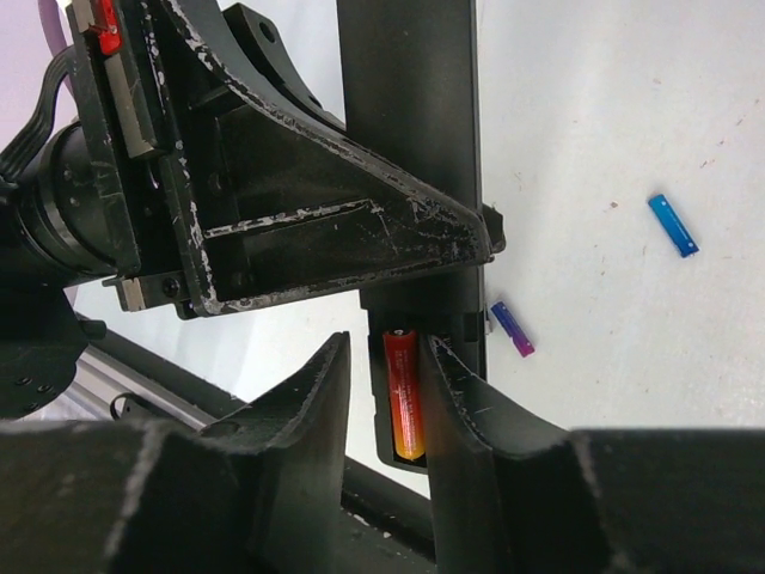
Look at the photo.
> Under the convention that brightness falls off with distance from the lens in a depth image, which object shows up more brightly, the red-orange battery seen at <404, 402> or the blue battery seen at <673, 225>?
the red-orange battery
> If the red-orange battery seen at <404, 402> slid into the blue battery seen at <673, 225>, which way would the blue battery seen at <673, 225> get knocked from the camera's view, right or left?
right
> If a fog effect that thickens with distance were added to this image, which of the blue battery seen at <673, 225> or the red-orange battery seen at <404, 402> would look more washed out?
the blue battery
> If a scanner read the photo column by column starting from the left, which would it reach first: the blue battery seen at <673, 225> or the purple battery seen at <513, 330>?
the purple battery
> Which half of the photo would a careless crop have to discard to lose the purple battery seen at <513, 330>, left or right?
right
